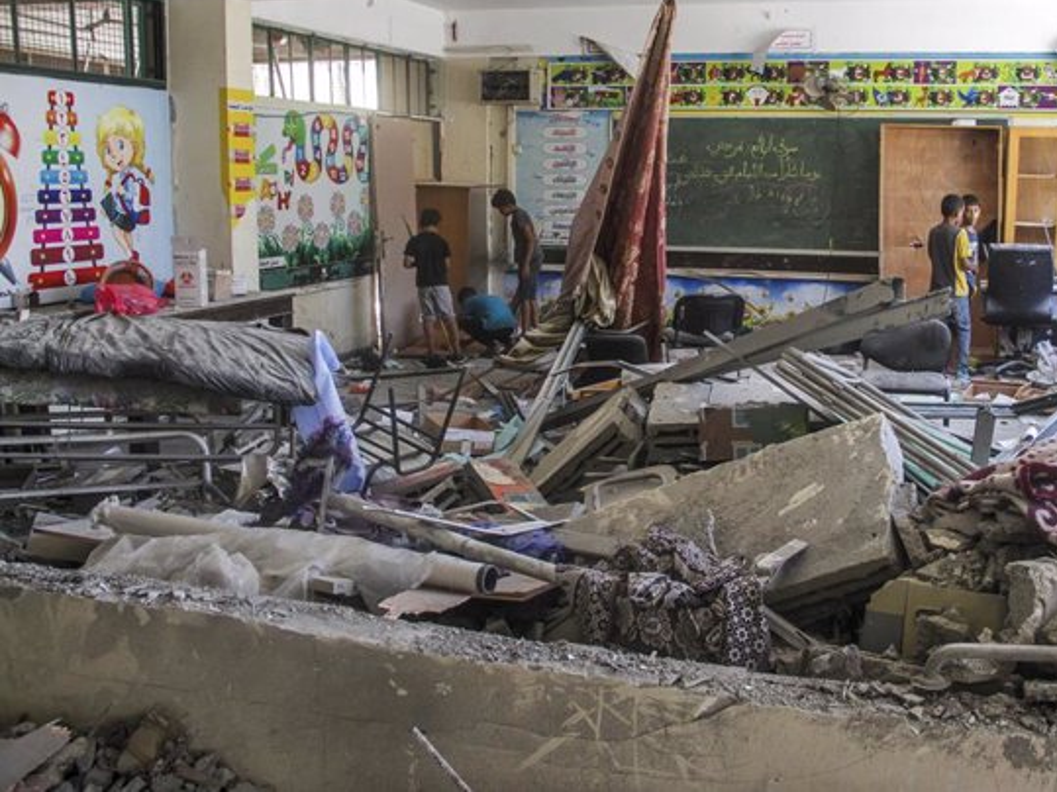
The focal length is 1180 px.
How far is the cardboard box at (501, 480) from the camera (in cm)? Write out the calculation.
Opposite edges: (467, 463), (546, 505)
True span ~ 38.5 cm
Span in the image = sqrt((546 - 467)**2 + (505 - 463)**2) = 89 px
Distance = focal length * true span / span in the image = 1180 * 38.5 / 89 = 510.4 cm
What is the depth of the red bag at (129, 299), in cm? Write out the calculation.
Opposite edges: (95, 300), (162, 300)
True span ~ 35.1 cm
Span in the image = 162 - 95 = 67 px
Distance = focal length * true span / span in the image = 1180 * 35.1 / 67 = 618.2 cm
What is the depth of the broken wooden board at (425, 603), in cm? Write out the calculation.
Opposite edges: (378, 606), (472, 597)
True span ~ 25.9 cm
Span in the image = sqrt((472 - 378)**2 + (606 - 597)**2) = 94 px
Distance = focal length * true span / span in the image = 1180 * 25.9 / 94 = 325.1 cm
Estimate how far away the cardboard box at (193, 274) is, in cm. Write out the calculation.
Opposite edges: (190, 247), (192, 307)
True span ~ 38.8 cm
Span in the image = sqrt((192 - 190)**2 + (307 - 247)**2) = 60 px
Distance = focal length * true span / span in the image = 1180 * 38.8 / 60 = 763.1 cm
